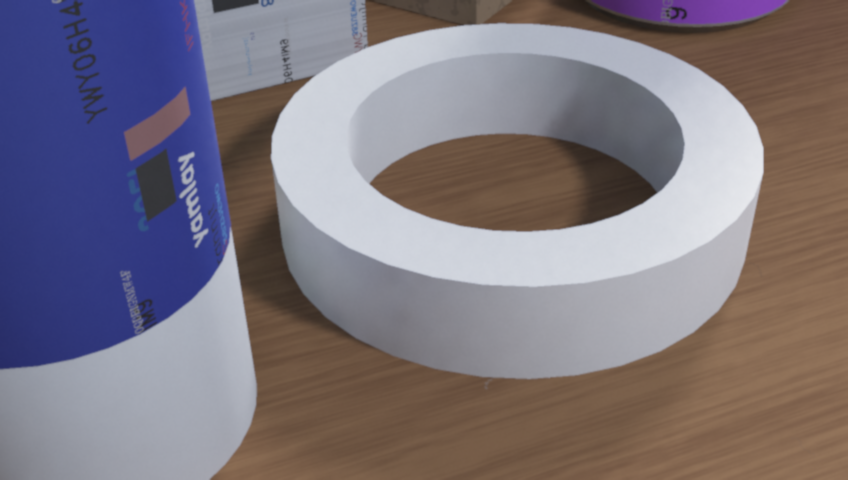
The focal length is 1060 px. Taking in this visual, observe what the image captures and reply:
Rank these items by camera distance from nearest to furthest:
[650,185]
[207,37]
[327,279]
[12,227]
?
[12,227], [327,279], [650,185], [207,37]

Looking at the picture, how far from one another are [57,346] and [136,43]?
48mm

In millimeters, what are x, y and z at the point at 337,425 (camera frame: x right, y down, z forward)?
(-17, 35, 202)

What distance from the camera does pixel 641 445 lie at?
0.646ft

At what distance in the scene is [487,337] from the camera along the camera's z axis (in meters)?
0.205

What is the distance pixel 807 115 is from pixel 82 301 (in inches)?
8.22

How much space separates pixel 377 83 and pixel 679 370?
0.332 ft

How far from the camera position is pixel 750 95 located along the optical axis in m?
0.298

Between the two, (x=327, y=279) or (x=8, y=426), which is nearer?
(x=8, y=426)

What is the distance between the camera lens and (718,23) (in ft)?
1.061

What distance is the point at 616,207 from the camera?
0.257 m

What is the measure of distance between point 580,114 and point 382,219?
83 millimetres

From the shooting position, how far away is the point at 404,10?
347 millimetres

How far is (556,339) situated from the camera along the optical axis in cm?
20.5

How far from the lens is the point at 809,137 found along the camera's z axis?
0.280 meters

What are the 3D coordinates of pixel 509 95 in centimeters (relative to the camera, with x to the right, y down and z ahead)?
(2.2, -3.8, 27.8)

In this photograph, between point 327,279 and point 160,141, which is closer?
point 160,141

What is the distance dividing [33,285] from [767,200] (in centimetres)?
17.6

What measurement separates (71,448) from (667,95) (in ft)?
0.511

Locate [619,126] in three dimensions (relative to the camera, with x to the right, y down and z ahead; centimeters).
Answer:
(4.9, -2.9, 26.8)

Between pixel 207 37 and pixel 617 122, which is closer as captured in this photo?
pixel 617 122

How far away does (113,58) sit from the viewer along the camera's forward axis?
0.460 ft

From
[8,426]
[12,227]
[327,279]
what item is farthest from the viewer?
[327,279]
